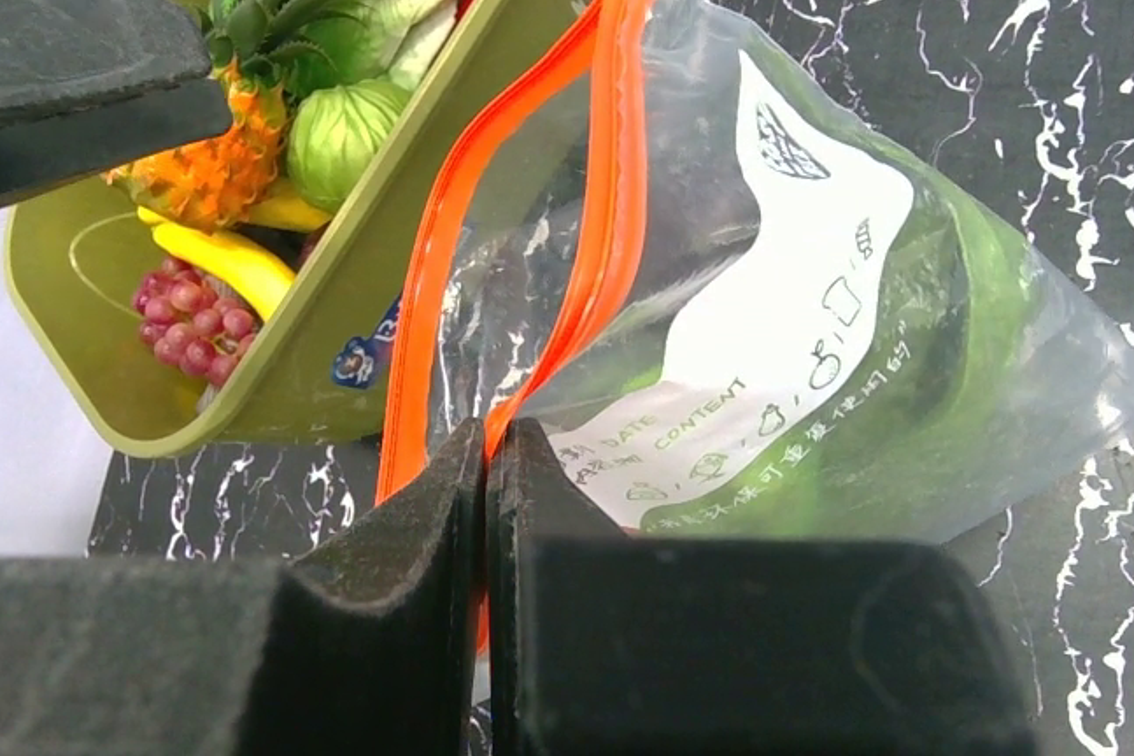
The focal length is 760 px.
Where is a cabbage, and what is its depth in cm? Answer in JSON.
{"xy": [349, 113], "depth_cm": 45.2}
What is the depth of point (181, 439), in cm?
37.5
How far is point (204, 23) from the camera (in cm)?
49.3
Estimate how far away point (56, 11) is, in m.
0.14
